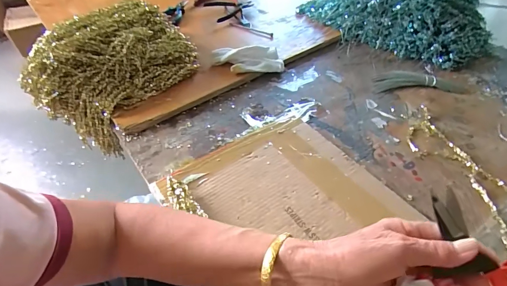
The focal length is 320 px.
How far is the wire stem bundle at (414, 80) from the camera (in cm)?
68.7
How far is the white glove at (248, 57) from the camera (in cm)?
72.3
